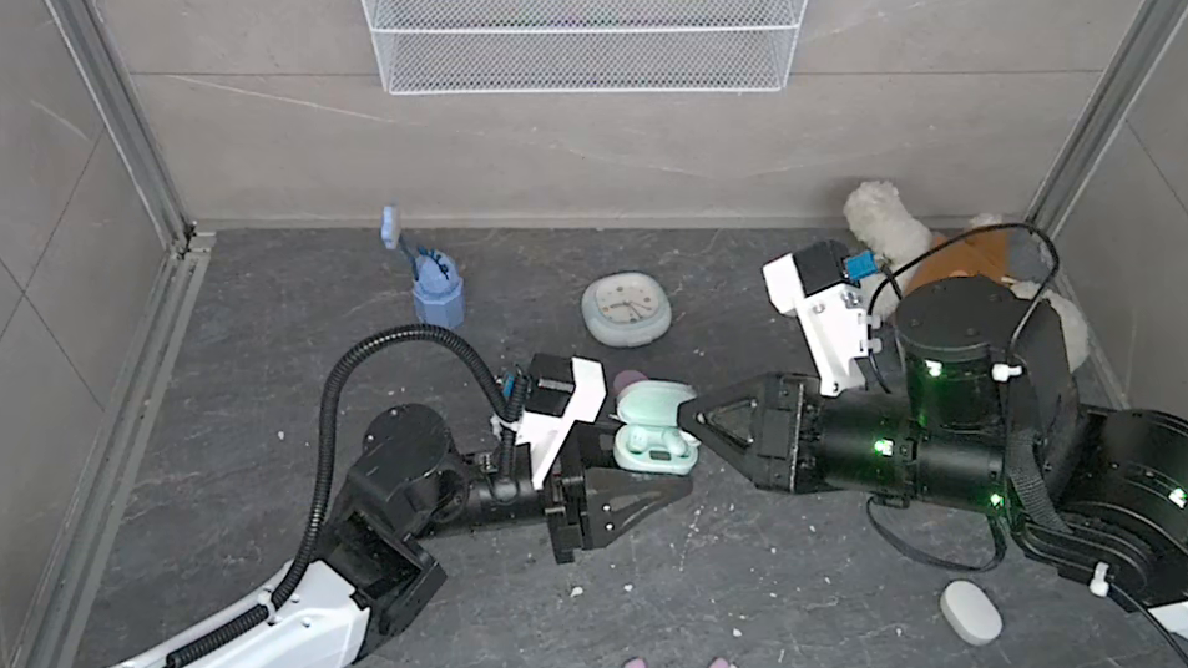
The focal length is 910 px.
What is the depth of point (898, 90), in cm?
109.8
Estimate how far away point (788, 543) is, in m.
0.942
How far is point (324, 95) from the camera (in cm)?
109.7
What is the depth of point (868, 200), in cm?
109.9
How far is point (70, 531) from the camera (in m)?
1.003
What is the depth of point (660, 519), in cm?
96.4
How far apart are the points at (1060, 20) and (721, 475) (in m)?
0.642
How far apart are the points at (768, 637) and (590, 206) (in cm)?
61.8
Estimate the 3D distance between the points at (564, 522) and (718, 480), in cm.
42.3
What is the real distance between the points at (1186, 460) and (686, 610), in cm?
56.0
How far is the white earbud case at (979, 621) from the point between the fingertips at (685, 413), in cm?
46.3
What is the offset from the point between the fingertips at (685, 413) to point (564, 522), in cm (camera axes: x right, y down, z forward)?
-7.9, 7.4, 0.9
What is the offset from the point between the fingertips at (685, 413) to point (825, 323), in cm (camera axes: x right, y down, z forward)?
7.7, -6.0, -5.4
